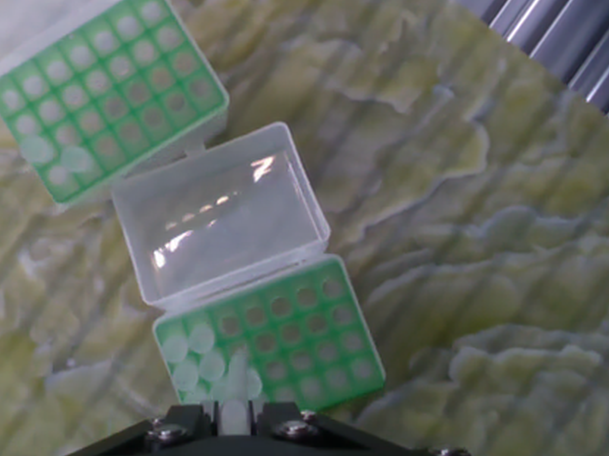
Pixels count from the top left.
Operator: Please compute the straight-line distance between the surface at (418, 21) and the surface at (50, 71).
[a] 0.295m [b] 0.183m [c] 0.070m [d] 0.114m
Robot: a
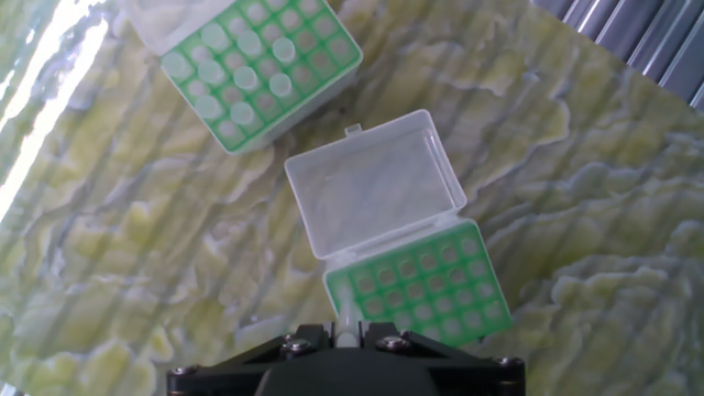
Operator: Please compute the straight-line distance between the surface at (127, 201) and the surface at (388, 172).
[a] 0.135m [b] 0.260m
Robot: b
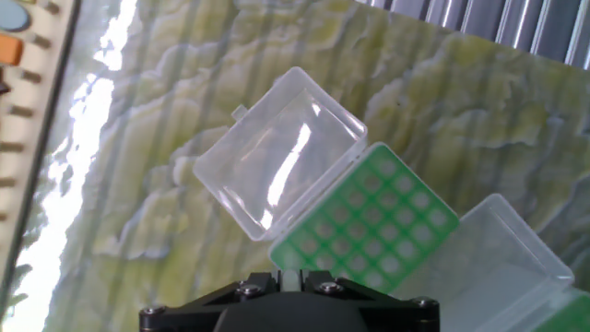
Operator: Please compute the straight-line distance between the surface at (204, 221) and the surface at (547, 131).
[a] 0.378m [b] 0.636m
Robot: a
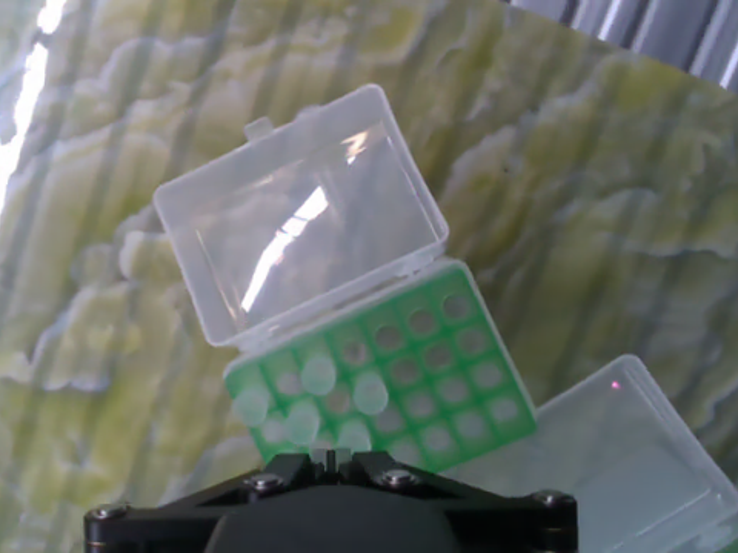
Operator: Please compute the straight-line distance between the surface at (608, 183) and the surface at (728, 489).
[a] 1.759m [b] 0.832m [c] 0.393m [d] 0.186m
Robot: d
